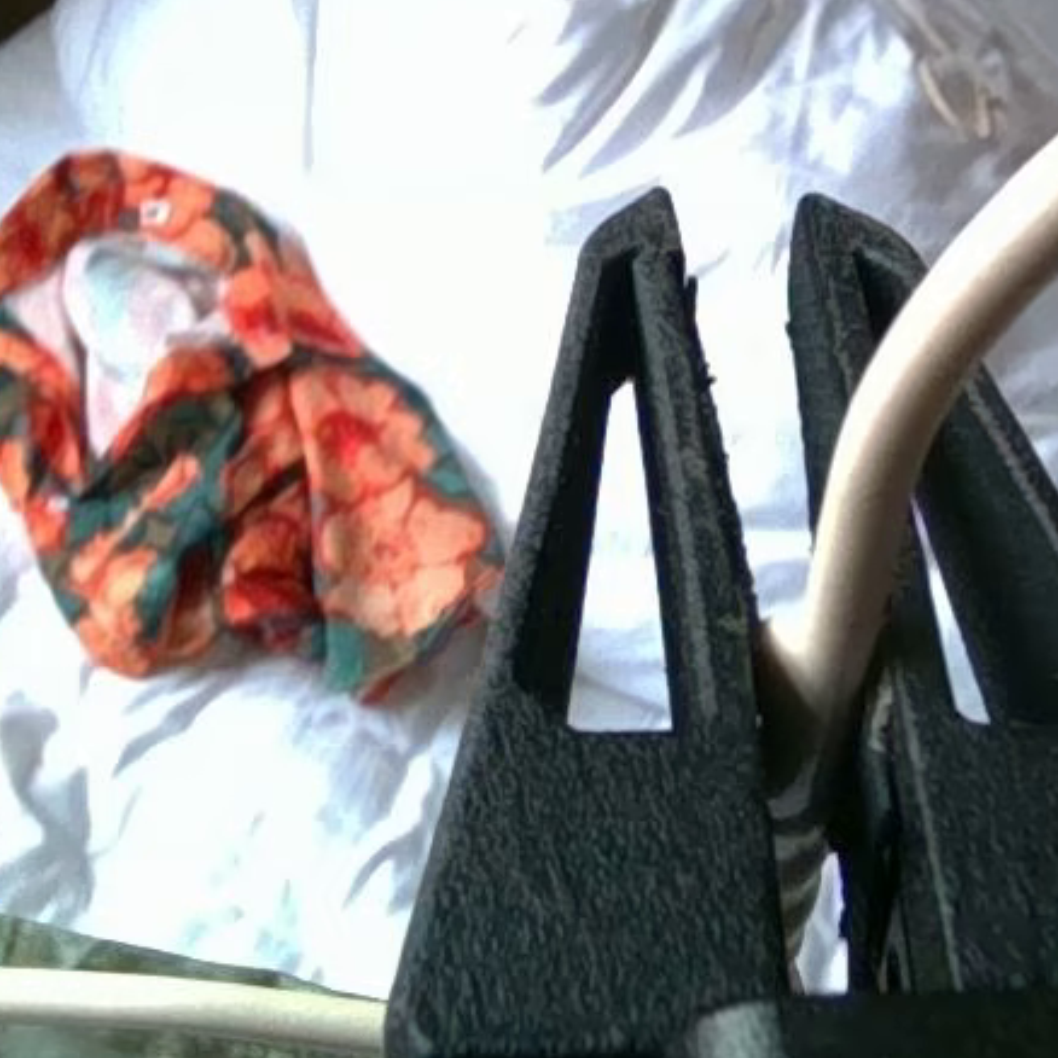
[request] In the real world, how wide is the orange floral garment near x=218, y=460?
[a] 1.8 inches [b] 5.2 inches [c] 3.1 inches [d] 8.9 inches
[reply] [d] 8.9 inches
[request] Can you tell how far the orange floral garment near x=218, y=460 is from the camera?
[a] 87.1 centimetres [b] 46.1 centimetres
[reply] [a] 87.1 centimetres
